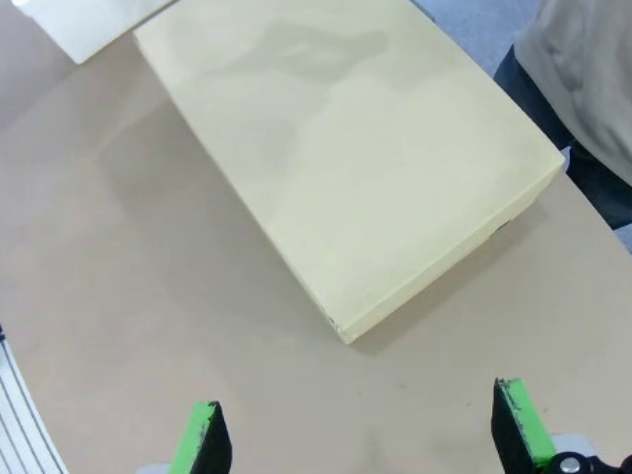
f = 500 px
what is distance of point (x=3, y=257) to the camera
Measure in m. 0.52 metres
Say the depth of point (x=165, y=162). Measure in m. 0.52 metres
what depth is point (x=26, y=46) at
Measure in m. 0.62 metres
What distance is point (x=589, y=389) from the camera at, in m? 0.40 metres
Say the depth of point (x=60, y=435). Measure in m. 0.45 metres
